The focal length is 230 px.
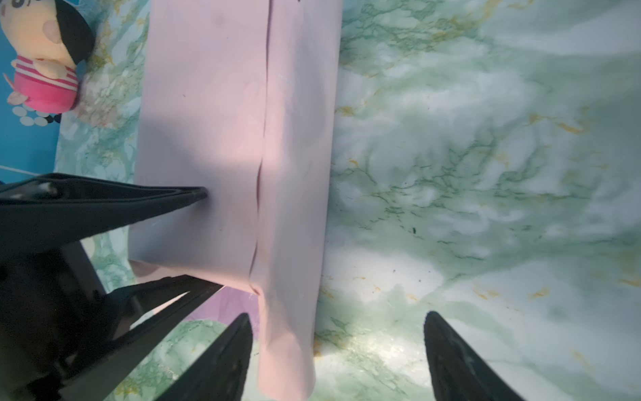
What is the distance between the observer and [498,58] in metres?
0.144

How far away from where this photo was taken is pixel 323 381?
177 millimetres

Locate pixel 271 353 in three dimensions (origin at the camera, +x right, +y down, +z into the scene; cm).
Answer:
(-2.9, 8.5, 14.0)

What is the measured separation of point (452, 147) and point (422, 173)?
0.025 m

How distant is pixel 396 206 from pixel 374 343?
93 millimetres

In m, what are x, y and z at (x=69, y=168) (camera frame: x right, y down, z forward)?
(-0.434, -0.052, 0.419)

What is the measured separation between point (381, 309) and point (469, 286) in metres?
0.059

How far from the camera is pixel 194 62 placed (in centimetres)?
15.6

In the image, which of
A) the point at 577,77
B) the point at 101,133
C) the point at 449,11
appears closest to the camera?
the point at 577,77

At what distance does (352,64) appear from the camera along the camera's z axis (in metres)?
0.190

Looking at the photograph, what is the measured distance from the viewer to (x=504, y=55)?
0.143 metres

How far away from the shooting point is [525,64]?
138mm

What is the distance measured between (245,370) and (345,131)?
0.158 metres

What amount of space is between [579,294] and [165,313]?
0.765 ft

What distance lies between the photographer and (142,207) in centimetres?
12.0

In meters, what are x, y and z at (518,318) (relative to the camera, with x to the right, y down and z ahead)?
(0.117, 0.065, 0.129)

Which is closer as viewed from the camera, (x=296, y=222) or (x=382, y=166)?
(x=296, y=222)

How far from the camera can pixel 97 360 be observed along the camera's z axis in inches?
4.56

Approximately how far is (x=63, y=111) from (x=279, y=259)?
1.811 ft

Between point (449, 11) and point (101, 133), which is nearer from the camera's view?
point (449, 11)

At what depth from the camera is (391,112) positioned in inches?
6.80

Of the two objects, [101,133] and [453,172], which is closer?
[453,172]

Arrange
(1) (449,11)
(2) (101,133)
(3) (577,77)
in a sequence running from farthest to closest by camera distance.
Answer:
(2) (101,133) → (1) (449,11) → (3) (577,77)
